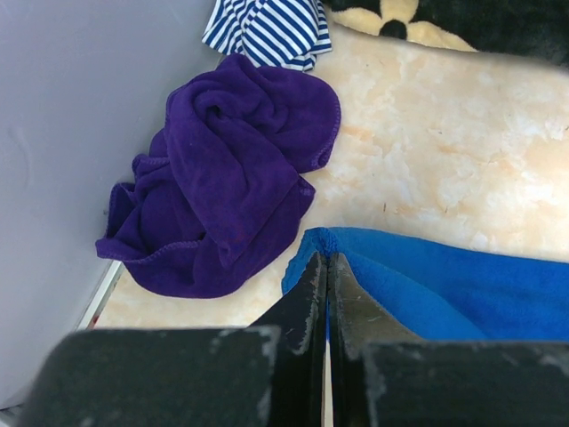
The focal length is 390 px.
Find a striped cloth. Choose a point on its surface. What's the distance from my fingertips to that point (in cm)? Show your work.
Where the fingertips would meet: at (329, 263), depth: about 14.9 cm
Striped cloth: at (274, 30), depth: about 35.7 cm
Ahead = object depth - fingertip depth = 35.7 - 14.9 = 20.8 cm
Right of the fingertips: about -5.1 cm
Down from the fingertips: about -19.0 cm
Distance = sqrt(ahead^2 + right^2 + down^2) = sqrt(20.8^2 + (-5.1)^2 + (-19.0)^2) = 28.6 cm
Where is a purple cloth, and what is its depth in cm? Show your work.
Position in the image: (208, 211)
Edge pixels: (155, 293), (291, 70)
Apparent size = sqrt((291 - 155)^2 + (293 - 70)^2) = 261 px
True size: about 23.9 cm
Depth = focal length * true size / apparent size = 390 * 23.9 / 261 = 35.7 cm
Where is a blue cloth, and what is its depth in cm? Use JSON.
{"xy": [460, 294], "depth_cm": 31.7}
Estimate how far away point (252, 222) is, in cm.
32.3
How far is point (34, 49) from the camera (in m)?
0.269
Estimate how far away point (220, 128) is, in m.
0.338
